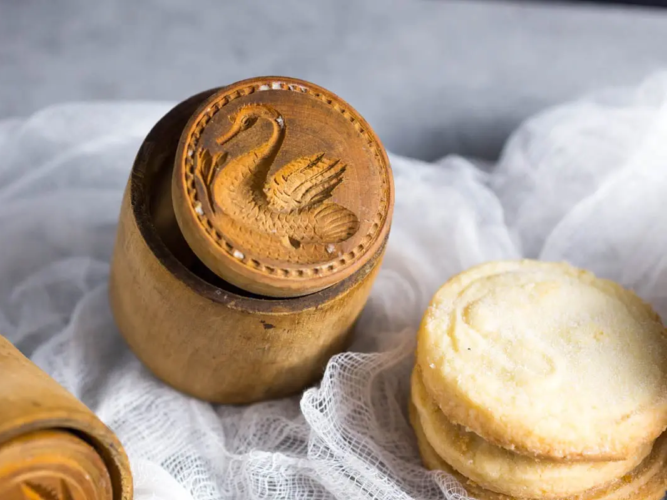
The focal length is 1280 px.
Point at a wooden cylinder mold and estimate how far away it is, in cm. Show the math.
Position in the image: (249, 239)
Edge pixels: (191, 392), (308, 84)
Size in the image = sqrt((308 - 191)^2 + (392 - 84)^2) = 329 px
True size ≈ 8.0 cm
Distance from the camera = focal length * true size / size in the image = 1280 * 8.0 / 329 = 31.1 cm
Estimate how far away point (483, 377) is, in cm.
31.0
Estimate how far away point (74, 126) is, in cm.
37.9
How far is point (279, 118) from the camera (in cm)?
31.2
